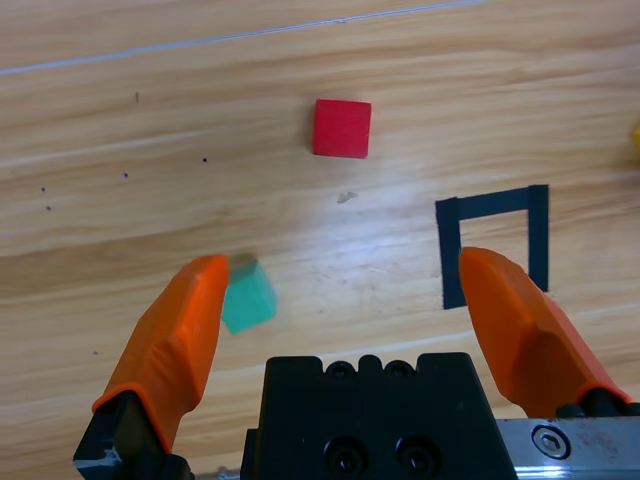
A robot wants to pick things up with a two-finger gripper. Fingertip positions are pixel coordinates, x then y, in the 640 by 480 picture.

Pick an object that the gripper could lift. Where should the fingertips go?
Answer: [[299, 129], [376, 132]]

